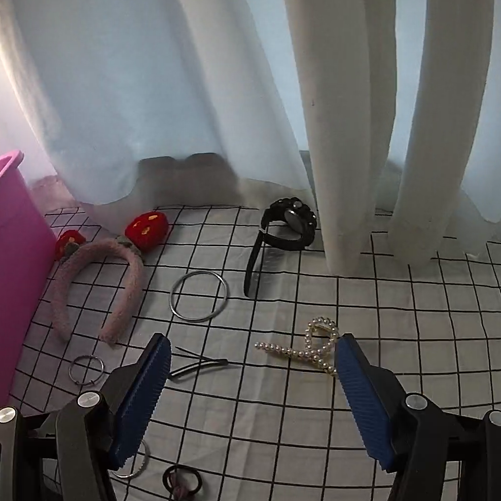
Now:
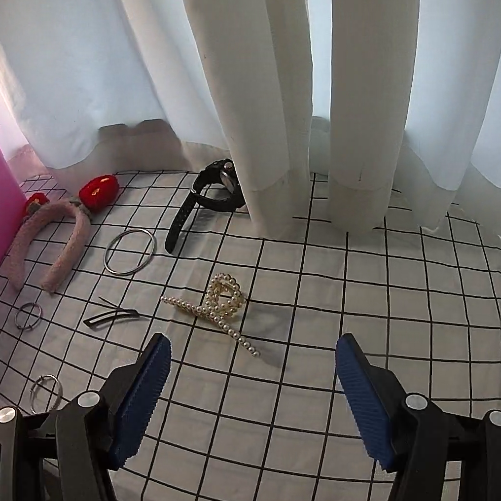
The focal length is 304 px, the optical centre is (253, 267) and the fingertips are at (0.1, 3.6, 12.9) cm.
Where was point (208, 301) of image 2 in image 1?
[305, 344]
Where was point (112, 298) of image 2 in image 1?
[190, 347]
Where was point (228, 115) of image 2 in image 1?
[324, 146]
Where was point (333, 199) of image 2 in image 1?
[397, 232]
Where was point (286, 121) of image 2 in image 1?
[371, 158]
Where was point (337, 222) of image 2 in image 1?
[399, 255]
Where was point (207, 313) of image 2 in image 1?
[309, 357]
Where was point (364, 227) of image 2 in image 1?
[423, 258]
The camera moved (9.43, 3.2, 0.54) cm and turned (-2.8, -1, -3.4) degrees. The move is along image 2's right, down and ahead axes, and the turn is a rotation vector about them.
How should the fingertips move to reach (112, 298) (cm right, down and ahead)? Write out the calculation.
In image 1: (190, 347)
Lens distortion: too large to triangulate
Depth by eye ≈ 32.0 cm
Right of the camera ≈ -16.2 cm
Down from the camera ≈ 3.6 cm
Offset = (right, down, depth) − fingertips = (-16.2, 3.6, 32.0) − (0.1, 3.6, 12.9) = (-16.3, 0.0, 19.1) cm
Is that point where the fingertips would close? no
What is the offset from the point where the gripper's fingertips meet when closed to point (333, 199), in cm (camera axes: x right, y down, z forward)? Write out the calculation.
In image 1: (397, 232)
Lens distortion: too large to triangulate
Depth by eye ≈ 32.4 cm
Right of the camera ≈ 8.9 cm
Down from the camera ≈ -7.6 cm
Offset = (right, down, depth) − fingertips = (8.9, -7.6, 32.4) − (0.1, 3.6, 12.9) = (8.8, -11.2, 19.5) cm
Is that point where the fingertips would close? no
